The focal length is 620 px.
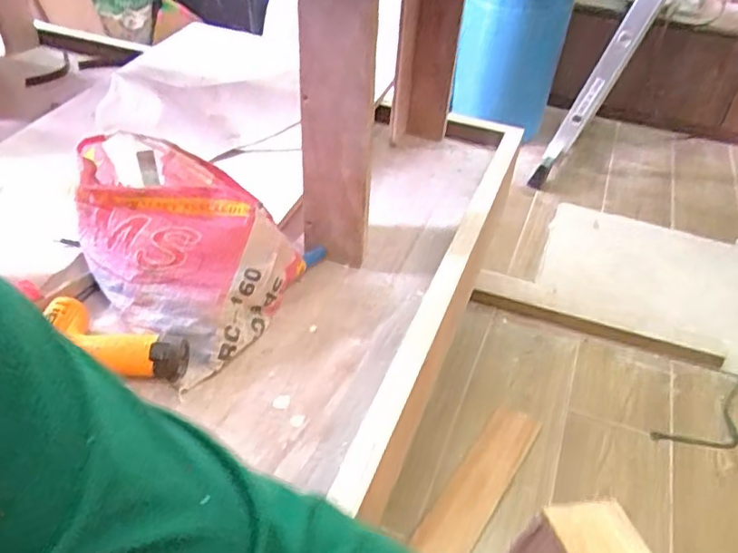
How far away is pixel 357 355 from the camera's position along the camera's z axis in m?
0.851

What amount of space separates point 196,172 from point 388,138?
540 millimetres

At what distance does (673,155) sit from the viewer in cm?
230.6

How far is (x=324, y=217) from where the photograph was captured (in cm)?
96.6

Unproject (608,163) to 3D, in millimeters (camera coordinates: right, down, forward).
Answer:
(880, -414, 2266)

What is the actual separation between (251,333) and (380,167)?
1.941ft

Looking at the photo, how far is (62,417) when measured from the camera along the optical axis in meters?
0.238

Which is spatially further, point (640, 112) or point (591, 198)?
point (640, 112)

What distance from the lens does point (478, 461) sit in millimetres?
1223

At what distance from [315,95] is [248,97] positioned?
0.545 meters

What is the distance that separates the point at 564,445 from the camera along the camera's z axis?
123.3cm

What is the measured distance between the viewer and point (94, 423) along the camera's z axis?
0.248 meters

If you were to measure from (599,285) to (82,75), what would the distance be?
1.529 meters

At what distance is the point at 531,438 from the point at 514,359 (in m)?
0.185

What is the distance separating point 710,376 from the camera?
4.563 ft

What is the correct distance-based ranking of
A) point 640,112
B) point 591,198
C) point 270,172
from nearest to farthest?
point 270,172 < point 591,198 < point 640,112

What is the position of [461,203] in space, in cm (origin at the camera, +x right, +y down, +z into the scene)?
(17.6, -13.8, 117.0)

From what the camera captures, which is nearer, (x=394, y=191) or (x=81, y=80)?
(x=394, y=191)

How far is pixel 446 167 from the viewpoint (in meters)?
1.290

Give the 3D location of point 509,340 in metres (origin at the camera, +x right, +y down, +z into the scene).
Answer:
(0.331, 0.150, 1.450)

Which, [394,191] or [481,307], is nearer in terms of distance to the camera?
[394,191]

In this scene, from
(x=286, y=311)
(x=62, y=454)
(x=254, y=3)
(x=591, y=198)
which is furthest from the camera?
(x=254, y=3)

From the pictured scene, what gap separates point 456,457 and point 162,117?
0.904m
